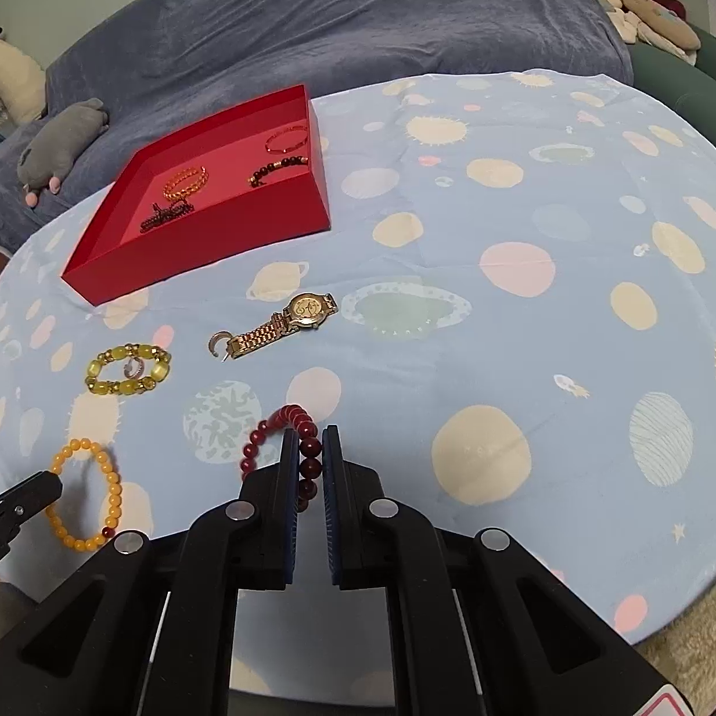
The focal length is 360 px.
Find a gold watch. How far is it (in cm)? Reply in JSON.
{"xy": [307, 310], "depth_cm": 20.8}
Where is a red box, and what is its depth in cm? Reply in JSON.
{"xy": [113, 261], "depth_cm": 25.5}
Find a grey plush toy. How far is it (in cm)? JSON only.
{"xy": [62, 140], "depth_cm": 85.3}
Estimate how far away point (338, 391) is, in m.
0.182
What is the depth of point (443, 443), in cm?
15.2
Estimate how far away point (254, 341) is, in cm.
21.4
